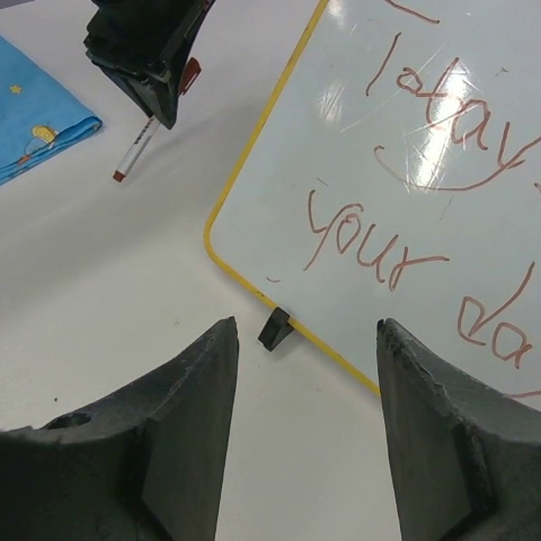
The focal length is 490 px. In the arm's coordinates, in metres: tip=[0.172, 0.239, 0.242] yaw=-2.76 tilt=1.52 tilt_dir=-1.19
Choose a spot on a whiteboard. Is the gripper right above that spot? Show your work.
Whiteboard: at (508, 186)
Where the gripper would land: (262, 495)
Error right in the picture ≈ 0.136 m
Error up in the picture ≈ 0.151 m
Picture right, in the arm's axes = (cos(yaw), sin(yaw)) = (cos(-2.76), sin(-2.76)) = (-0.928, -0.372)
Picture up, in the arm's axes = (-sin(yaw), cos(yaw)) = (0.372, -0.928)
Move = error right · picture right + error up · picture up = 0.136 · (-0.928, -0.372) + 0.151 · (0.372, -0.928) = (-0.070, -0.191) m
Target = tip + move = (0.172, 0.239) + (-0.070, -0.191) = (0.102, 0.048) m
Distance to move = √((-0.070)² + (-0.191)²) = 0.203 m
Lined up (within 0.02 m)? 0.203 ≥ 0.02, so no
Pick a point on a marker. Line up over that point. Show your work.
Marker: at (150, 130)
Where the gripper would land: (262, 495)
Error right in the picture ≈ -0.127 m
Error up in the picture ≈ 0.301 m
Picture right, in the arm's axes = (cos(yaw), sin(yaw)) = (cos(-2.76), sin(-2.76)) = (-0.928, -0.372)
Picture up, in the arm's axes = (-sin(yaw), cos(yaw)) = (0.372, -0.928)
Move = error right · picture right + error up · picture up = -0.127 · (-0.928, -0.372) + 0.301 · (0.372, -0.928) = (0.230, -0.232) m
Target = tip + move = (0.172, 0.239) + (0.230, -0.232) = (0.402, 0.007) m
Distance to move = √(0.230² + (-0.232)²) = 0.327 m
Lined up already (within 0.02 m)? 0.327 ≥ 0.02, so no
